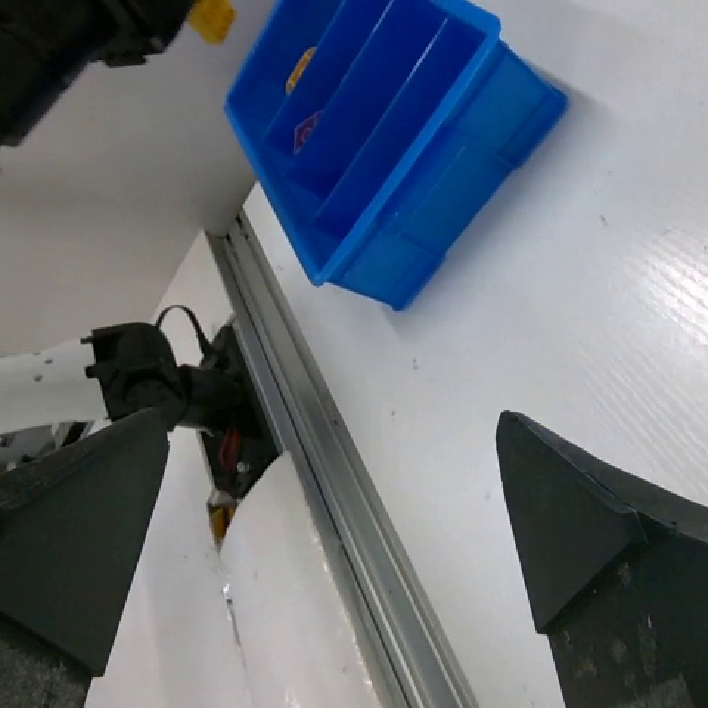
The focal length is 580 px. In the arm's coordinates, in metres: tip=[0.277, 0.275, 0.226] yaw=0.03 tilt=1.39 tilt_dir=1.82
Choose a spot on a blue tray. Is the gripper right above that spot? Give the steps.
Blue tray: at (379, 146)
Going straight down, the gripper lands at: (667, 508)
Gap right in the image ~ -0.130 m
Gap up in the image ~ 0.277 m
Image right, in the arm's axes = (cos(yaw), sin(yaw)) = (cos(0.03), sin(0.03)) = (1.000, 0.030)
Image up, in the arm's axes = (-sin(yaw), cos(yaw)) = (-0.030, 1.000)
Move = gap right * image right + gap up * image up = -0.130 * (1.000, 0.030) + 0.277 * (-0.030, 1.000) = (-0.138, 0.273) m
Target = tip + move = (0.277, 0.275) + (-0.138, 0.273) = (0.139, 0.548) m
Distance to move = sqrt((-0.138)**2 + 0.273**2) = 0.306 m
Lined up (within 0.02 m)? 0.306 >= 0.02, so no
